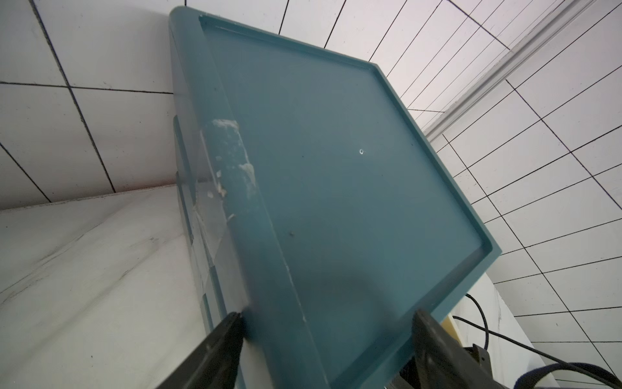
Of the point at 363,92 and the point at 475,279, which has the smaller depth?
The point at 475,279.
how far between the point at 157,86 and the point at 363,92
0.183 meters.
What's the camera's distance to the point at 368,324?
0.091 meters.
What is the depth value of the point at 88,116?
0.188 meters.
Can you tell how far the point at 438,375 is from the camera?
0.073 meters.
